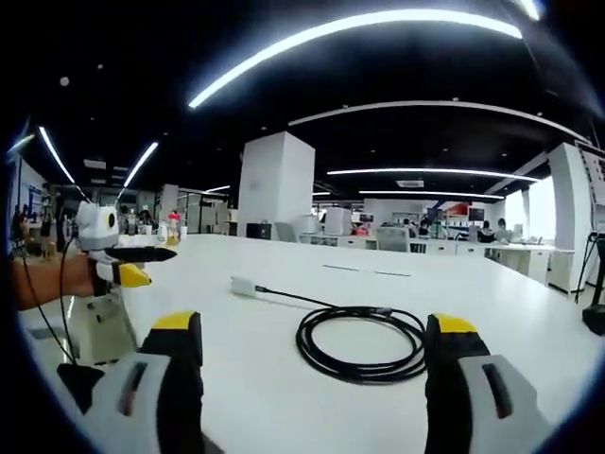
* **depth to pixel [332, 202]:** 548 centimeters
* **pixel [153, 153] z-depth:** 361 centimeters
* **sensor-to-pixel [208, 305] distance:** 27 centimeters
